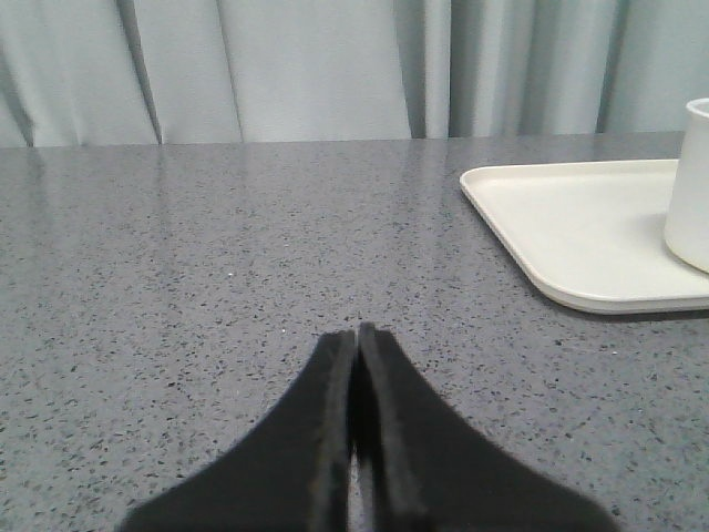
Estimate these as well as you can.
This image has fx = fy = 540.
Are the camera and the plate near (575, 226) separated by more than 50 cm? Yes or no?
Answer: no
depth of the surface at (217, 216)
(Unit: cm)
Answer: 40.6 cm
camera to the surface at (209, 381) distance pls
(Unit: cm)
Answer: 23.4 cm
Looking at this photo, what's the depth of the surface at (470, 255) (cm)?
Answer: 34.0 cm
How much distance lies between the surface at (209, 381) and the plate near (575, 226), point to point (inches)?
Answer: 10.5 in
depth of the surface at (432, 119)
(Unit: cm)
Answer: 61.5 cm
